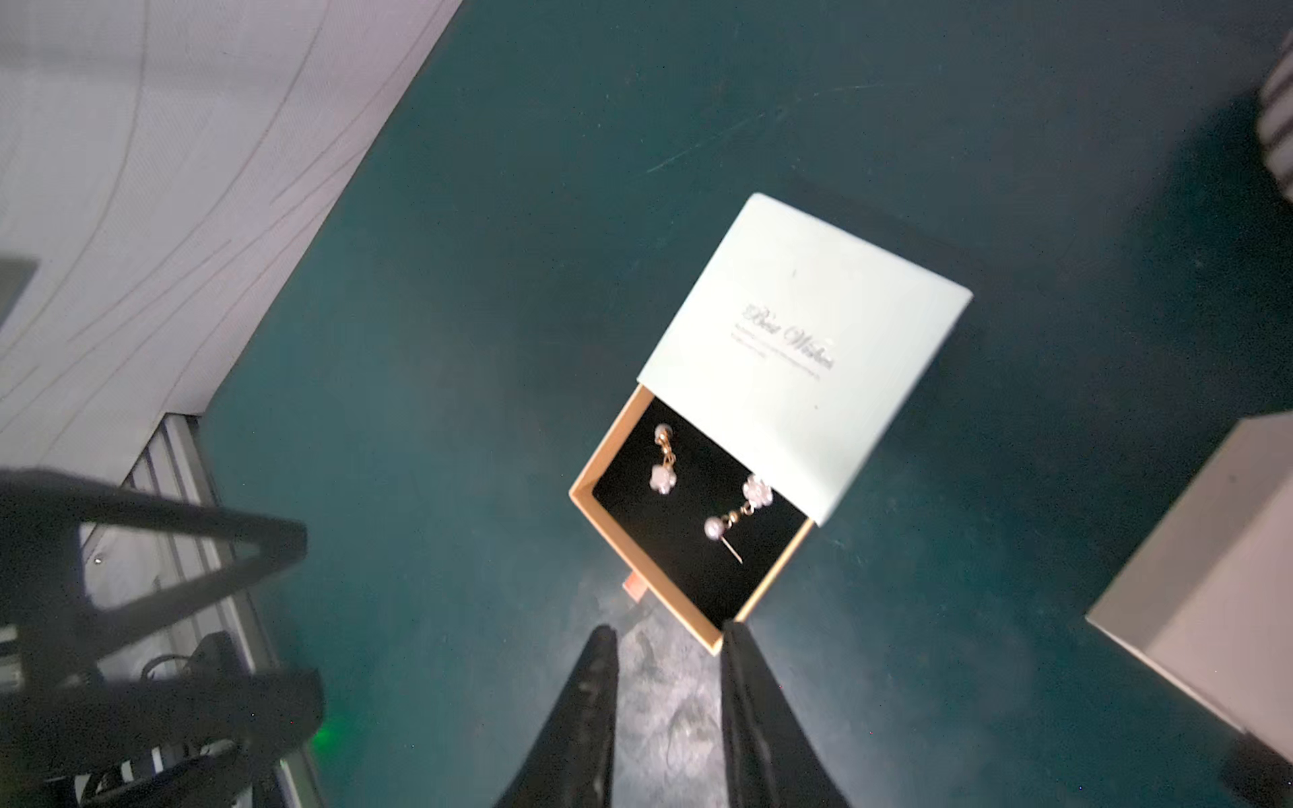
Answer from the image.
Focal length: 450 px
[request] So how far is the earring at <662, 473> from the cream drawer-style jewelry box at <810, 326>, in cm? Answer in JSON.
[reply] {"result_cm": 8.7}
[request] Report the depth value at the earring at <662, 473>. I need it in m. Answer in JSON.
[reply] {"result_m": 0.209}
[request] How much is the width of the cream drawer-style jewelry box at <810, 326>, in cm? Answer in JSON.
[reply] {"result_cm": 9.1}
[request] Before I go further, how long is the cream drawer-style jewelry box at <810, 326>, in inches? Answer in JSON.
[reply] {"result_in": 6.2}
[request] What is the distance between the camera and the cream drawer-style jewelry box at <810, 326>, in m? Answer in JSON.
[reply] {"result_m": 0.173}
